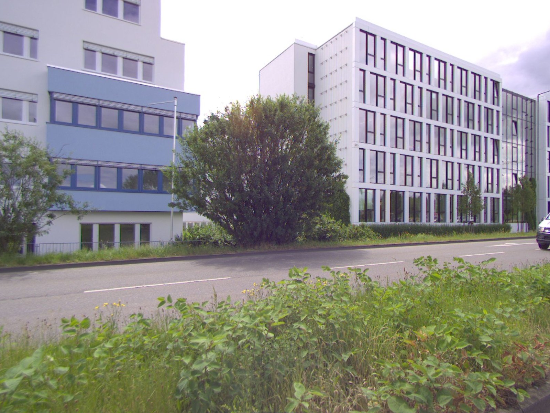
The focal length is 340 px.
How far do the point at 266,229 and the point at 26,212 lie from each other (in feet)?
25.1

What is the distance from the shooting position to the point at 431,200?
36.1 metres

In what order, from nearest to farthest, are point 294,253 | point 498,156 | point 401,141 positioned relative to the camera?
point 294,253 < point 401,141 < point 498,156

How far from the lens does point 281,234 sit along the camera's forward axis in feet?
46.3

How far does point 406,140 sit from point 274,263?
28995 millimetres

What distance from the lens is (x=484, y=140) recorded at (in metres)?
41.5

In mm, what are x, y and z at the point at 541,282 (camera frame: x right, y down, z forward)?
(3543, 966, 4490)

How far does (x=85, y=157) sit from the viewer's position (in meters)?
20.5

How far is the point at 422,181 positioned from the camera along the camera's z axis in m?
35.3

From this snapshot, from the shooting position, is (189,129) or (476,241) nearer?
(189,129)

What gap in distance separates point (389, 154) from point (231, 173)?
26.0m

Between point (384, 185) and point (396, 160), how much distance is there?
298 cm

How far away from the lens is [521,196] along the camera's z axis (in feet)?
120

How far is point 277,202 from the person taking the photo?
1265 centimetres

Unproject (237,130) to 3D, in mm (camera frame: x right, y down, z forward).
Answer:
(-1254, -2455, 11376)

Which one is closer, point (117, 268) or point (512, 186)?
point (117, 268)

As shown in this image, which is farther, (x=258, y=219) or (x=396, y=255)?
(x=258, y=219)

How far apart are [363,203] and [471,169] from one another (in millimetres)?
17826

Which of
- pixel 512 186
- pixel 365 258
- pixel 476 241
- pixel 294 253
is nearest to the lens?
pixel 365 258

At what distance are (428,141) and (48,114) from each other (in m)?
33.8

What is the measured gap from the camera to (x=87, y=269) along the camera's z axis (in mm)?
8508

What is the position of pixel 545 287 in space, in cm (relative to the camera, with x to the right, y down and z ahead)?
(368, 106, 460)

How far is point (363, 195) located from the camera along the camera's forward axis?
31.4 meters
